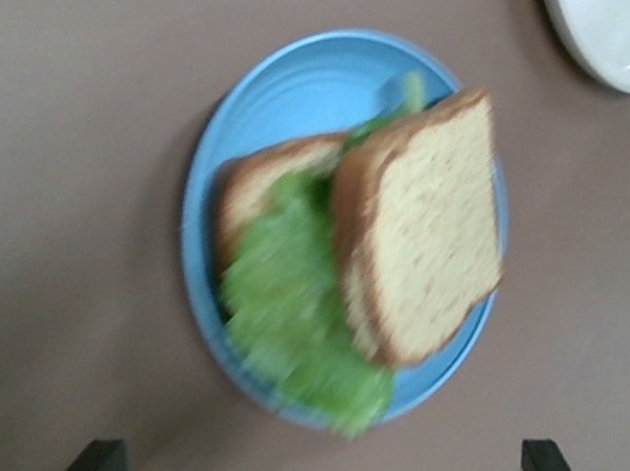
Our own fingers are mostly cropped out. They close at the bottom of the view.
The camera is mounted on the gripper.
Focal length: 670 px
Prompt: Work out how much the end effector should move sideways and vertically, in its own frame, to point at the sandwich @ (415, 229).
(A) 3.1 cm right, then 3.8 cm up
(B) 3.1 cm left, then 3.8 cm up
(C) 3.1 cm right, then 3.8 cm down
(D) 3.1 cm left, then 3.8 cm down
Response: A

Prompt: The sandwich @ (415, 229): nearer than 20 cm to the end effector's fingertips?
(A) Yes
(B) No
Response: A

